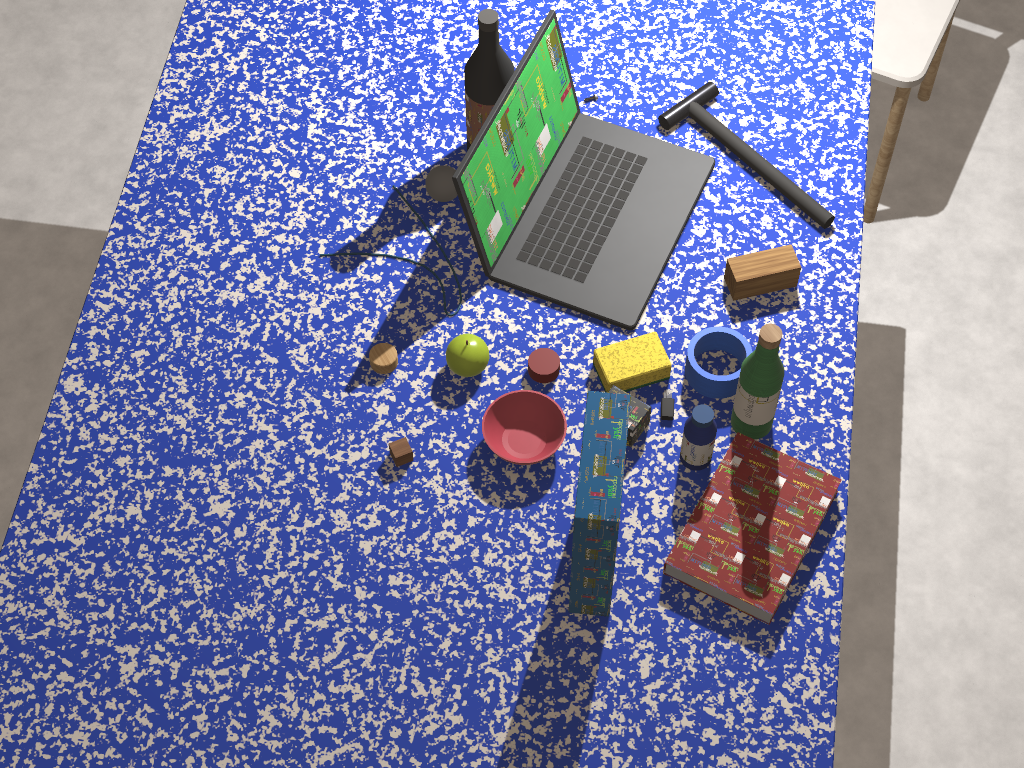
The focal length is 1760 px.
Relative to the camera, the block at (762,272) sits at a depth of two hundred sixty-two centimetres.
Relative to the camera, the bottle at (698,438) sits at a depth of two hundred forty-two centimetres.
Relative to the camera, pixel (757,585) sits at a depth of two hundred thirty-six centimetres.
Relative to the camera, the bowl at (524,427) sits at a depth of two hundred fifty-three centimetres.
